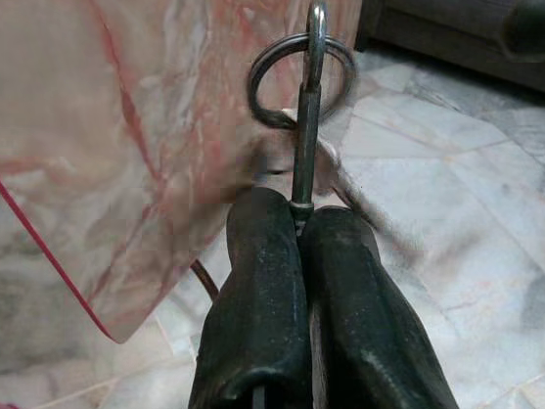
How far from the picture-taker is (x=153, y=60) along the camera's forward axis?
0.411 m

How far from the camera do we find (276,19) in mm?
609

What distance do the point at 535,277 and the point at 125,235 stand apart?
991 millimetres

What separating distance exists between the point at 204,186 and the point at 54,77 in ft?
1.015

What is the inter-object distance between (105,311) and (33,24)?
13.72 inches

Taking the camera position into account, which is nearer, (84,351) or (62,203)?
(62,203)

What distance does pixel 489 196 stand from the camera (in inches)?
46.44

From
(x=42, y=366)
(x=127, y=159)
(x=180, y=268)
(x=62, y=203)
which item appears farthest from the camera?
(x=42, y=366)

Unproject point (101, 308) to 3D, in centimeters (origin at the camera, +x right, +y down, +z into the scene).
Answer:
(-21.4, 13.0, 49.8)

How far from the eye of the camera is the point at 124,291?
53.0 cm

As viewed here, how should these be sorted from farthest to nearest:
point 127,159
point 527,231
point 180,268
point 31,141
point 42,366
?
point 527,231, point 42,366, point 180,268, point 127,159, point 31,141

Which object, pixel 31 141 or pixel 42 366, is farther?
pixel 42 366

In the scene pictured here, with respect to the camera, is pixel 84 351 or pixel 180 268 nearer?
pixel 180 268

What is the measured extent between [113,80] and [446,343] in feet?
2.729

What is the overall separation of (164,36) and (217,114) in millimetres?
165

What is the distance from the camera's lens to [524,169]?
126.8 centimetres

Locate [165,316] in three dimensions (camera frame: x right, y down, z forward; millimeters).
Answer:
(-231, 242, 864)

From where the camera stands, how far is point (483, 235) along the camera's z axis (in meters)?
1.079

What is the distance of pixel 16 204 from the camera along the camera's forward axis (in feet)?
1.100

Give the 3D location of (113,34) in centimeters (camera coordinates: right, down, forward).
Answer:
(-14.2, -15.1, 35.4)

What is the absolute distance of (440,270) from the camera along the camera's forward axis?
993mm

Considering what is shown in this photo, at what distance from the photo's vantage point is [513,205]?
1.162m

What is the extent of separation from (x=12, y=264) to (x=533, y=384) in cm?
114.4
